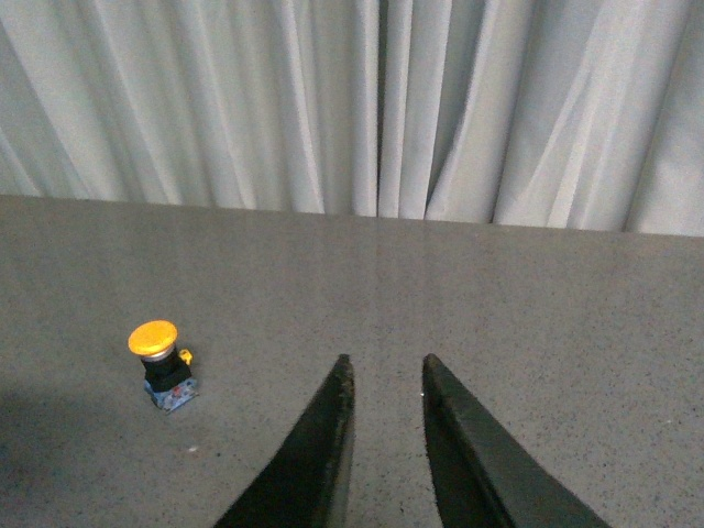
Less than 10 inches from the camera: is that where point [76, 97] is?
no
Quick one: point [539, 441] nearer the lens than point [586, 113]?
yes
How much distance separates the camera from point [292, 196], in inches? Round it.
28
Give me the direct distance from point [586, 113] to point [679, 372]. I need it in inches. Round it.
12
